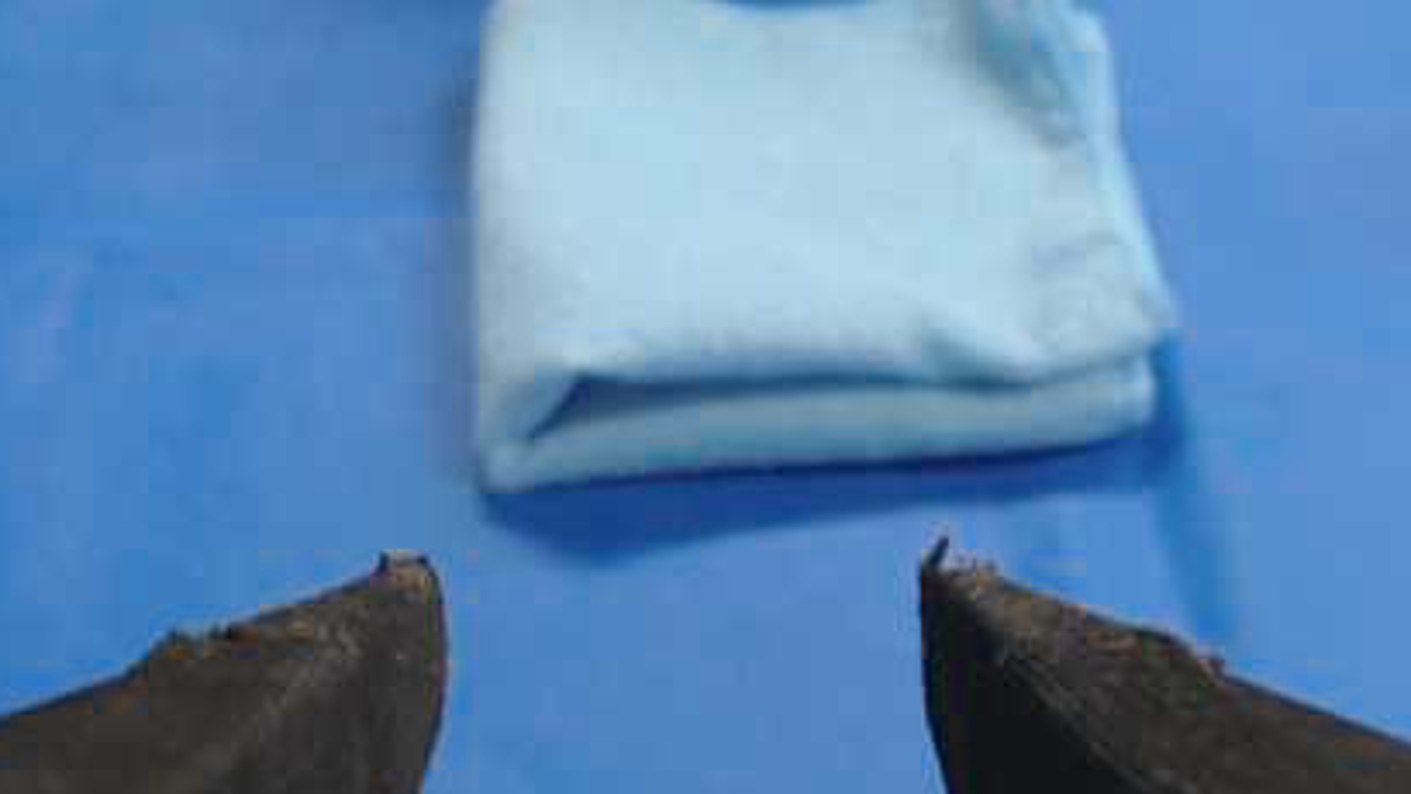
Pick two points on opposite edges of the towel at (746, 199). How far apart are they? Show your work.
Physical span ≈ 14.1 cm
Opposite edges: (475, 223), (1125, 167)
Apparent span = √((1125 − 475)² + (223 − 167)²) = 652 px
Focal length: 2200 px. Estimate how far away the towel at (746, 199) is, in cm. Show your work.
Distance = focal length × physical span ÷ apparent span = 2200 × 14.1 ÷ 652 = 47.6 cm
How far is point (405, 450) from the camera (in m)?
0.457
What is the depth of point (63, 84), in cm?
55.6
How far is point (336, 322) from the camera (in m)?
0.486
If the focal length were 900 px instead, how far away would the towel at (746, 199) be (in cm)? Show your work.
Distance = focal length × physical span ÷ apparent span = 900 × 14.1 ÷ 652 = 19.5 cm
